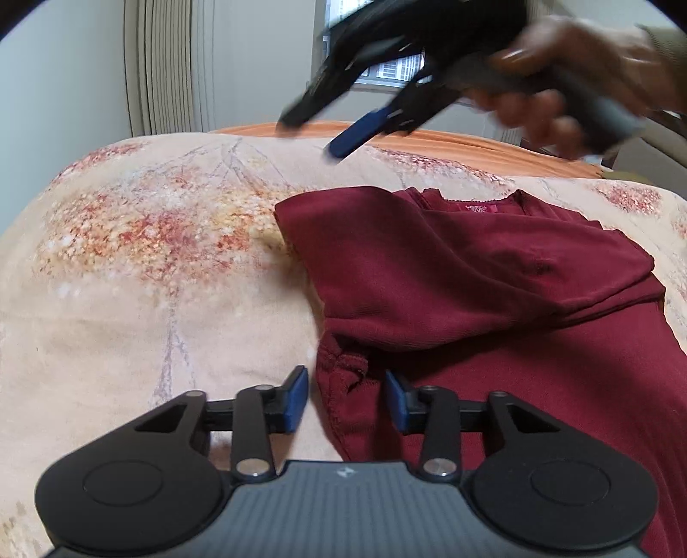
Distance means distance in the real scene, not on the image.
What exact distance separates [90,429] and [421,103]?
30.1 cm

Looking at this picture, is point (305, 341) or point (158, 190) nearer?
point (305, 341)

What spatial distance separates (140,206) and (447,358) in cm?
28.9

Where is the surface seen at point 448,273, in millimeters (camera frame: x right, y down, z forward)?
(66, -11, 197)

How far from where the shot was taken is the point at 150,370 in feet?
0.52

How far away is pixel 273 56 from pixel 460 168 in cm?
207.2

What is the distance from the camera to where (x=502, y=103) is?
154mm

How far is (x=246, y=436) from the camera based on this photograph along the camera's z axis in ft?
0.23

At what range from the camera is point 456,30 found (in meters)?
0.13

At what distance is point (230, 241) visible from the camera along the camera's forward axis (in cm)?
23.7

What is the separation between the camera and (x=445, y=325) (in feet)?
0.59

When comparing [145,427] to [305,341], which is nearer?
[145,427]

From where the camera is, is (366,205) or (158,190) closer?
(366,205)

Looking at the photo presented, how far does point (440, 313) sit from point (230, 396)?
128 mm

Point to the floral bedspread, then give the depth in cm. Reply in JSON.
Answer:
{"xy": [150, 258], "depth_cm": 21.5}

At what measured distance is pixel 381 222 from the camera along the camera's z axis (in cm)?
21.1

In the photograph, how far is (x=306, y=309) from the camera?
7.90 inches

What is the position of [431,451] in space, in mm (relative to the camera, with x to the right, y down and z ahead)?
(20, 36, 64)

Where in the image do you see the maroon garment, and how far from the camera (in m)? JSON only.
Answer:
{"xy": [494, 301], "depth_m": 0.200}
